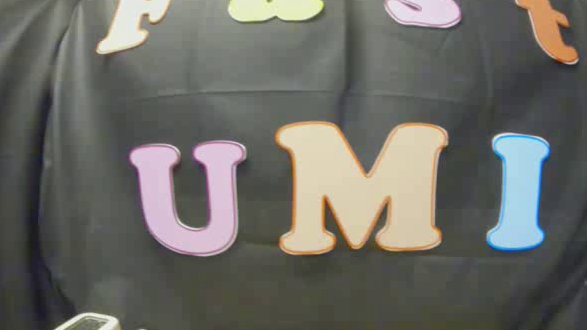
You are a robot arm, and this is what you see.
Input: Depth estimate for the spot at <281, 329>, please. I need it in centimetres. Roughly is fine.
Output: 69 centimetres or so.
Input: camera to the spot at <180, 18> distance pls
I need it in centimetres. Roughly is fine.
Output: It's roughly 73 centimetres from the lens.
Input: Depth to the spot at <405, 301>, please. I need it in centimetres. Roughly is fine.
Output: About 66 centimetres from the camera.
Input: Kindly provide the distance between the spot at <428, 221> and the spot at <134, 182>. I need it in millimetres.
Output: That's roughly 687 millimetres.
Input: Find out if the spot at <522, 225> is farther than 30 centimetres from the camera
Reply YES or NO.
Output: YES
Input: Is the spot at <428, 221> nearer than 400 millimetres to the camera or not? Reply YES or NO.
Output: NO
